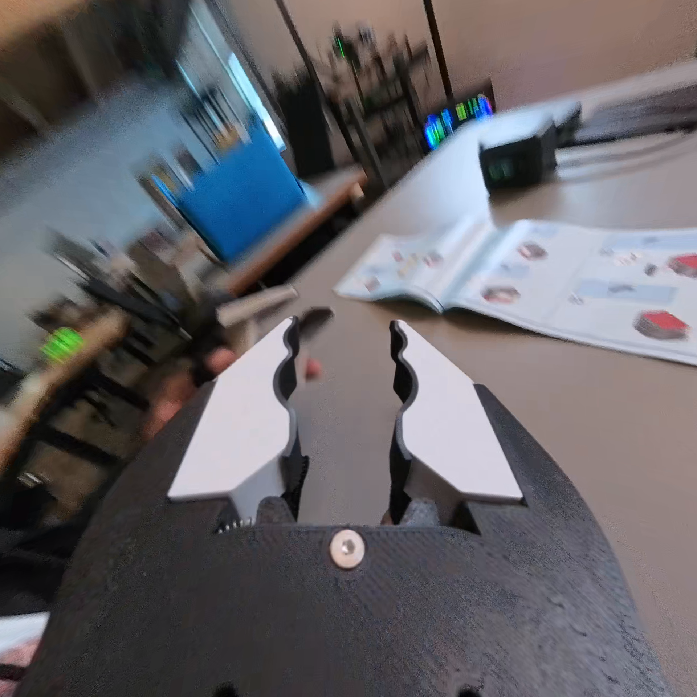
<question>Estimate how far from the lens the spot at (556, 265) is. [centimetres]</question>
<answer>25.8</answer>
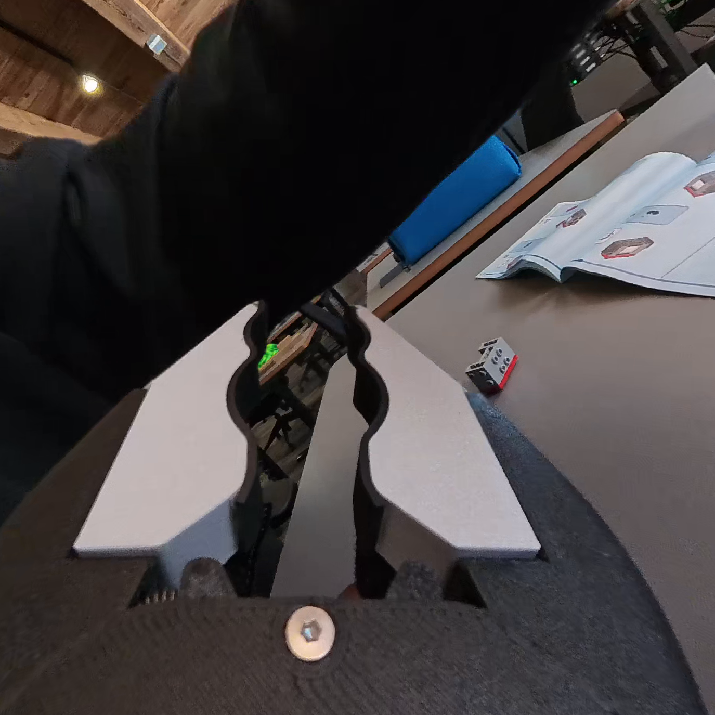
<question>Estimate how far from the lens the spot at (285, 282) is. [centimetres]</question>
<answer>21.1</answer>
